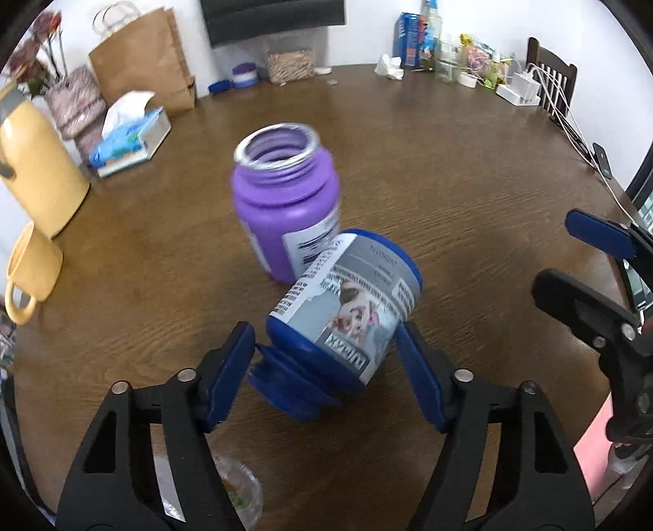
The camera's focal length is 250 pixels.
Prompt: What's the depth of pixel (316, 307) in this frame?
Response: 0.112 m

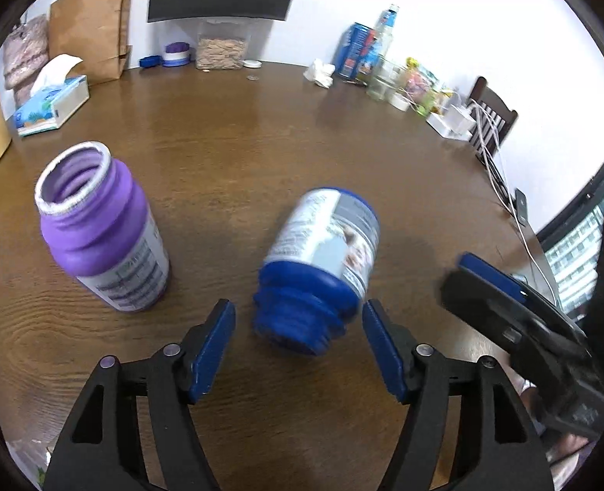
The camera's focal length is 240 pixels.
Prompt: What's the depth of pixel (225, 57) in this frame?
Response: 0.338 m

